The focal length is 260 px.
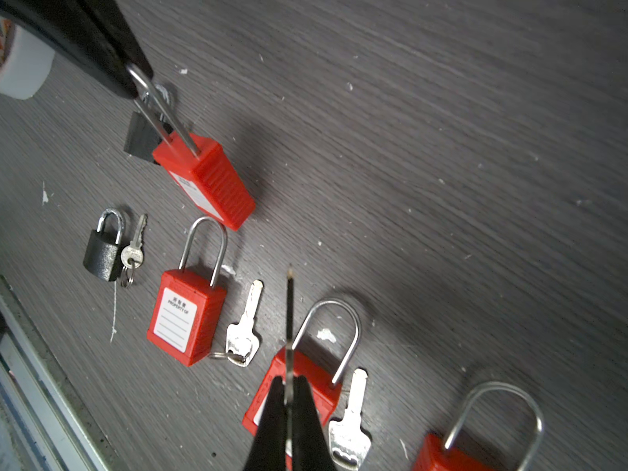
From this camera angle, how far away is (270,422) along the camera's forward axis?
69mm

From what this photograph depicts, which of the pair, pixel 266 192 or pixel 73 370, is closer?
pixel 266 192

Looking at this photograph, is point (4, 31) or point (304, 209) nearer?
point (304, 209)

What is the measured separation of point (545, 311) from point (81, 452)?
0.341 meters

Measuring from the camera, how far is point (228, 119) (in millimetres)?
171

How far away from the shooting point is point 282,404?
7.7cm

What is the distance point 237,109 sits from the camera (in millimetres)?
169

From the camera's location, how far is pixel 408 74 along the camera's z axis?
0.143 meters

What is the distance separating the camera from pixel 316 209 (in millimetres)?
155

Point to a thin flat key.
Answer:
[289, 314]

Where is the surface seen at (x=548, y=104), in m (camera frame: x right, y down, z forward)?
(0.103, -0.054, 0.128)

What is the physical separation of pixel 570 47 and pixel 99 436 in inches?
15.12

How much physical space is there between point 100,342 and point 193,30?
0.238 m

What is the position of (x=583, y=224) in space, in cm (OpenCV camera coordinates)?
(11.4, -0.5, 12.5)

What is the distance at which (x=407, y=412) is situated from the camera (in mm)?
141

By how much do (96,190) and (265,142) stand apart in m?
0.157

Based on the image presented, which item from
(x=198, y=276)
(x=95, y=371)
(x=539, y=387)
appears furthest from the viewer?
(x=95, y=371)

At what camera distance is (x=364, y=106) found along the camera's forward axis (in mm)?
148
